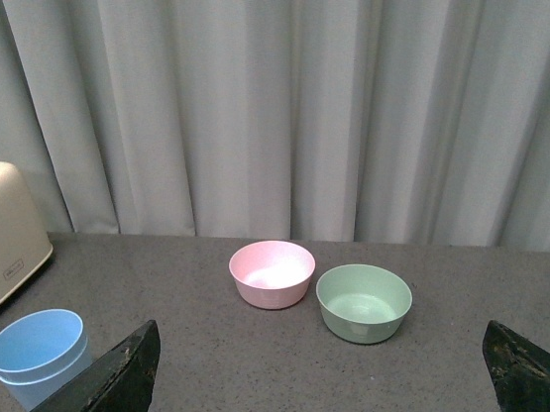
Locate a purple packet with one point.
Can't see any purple packet.
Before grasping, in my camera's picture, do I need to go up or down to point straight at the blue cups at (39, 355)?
down
